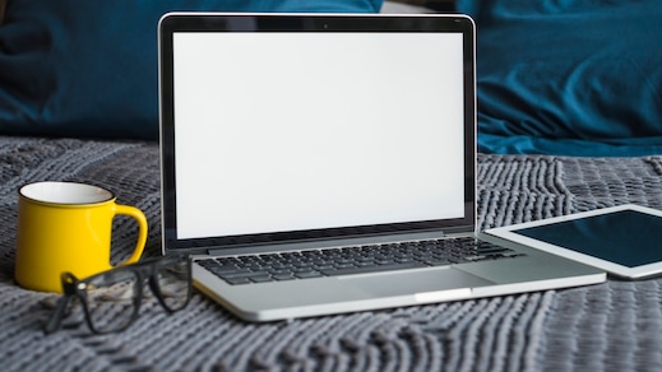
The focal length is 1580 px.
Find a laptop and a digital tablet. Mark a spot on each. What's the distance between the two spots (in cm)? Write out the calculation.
Laptop: pixel (331, 166), depth ~ 143.8 cm
Digital tablet: pixel (638, 240), depth ~ 145.5 cm
Offset in the image plane ~ 29.1 cm
Depth offset = 145.5 - 143.8 = 1.7 cm
Distance = sqrt(offset in the image plane**2 + depth offset**2) = sqrt(29.1**2 + 1.7**2) = 29.1 cm
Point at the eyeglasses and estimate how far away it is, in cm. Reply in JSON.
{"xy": [124, 293], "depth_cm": 124.2}
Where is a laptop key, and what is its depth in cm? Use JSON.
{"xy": [373, 269], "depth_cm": 132.1}
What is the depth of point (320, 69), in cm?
145.1
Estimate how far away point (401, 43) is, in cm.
148.5
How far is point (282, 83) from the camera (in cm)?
142.9
